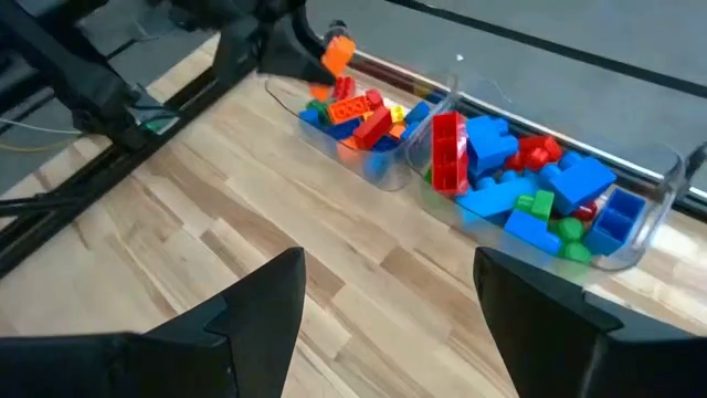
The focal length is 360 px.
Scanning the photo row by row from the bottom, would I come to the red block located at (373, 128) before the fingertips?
No.
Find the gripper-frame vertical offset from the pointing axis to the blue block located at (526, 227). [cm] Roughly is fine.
It's 11 cm down in the gripper's frame.
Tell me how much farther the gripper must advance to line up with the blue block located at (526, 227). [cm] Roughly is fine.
26 cm in the pointing direction.
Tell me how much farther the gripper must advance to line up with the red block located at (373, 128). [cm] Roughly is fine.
43 cm in the pointing direction.
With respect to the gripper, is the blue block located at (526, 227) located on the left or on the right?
Confirmed: right.
